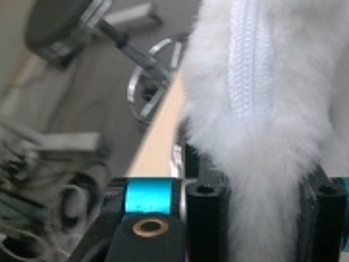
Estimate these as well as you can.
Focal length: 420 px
Input: Depth reading at the spot at pixel x=240, y=118?
Output: ~9.3 centimetres
Input: Under 300 centimetres from the camera, the spot at pixel x=141, y=101? (yes/no)
Output: Yes
Input: the spot at pixel x=307, y=81 vs the spot at pixel x=8, y=145, which is further away
Output: The spot at pixel x=8, y=145
Input: Estimate depth: the spot at pixel x=236, y=27.
Output: ~9.8 centimetres
Input: Distance between the spot at pixel x=236, y=27 and the spot at pixel x=298, y=239 please
Output: ~5.0 centimetres
Input: Guess how far the spot at pixel x=272, y=220 is from the lens.
Output: ~8.7 centimetres
Input: How far into the scene is the spot at pixel x=298, y=239, counting from the camera?
Output: ~8.8 centimetres
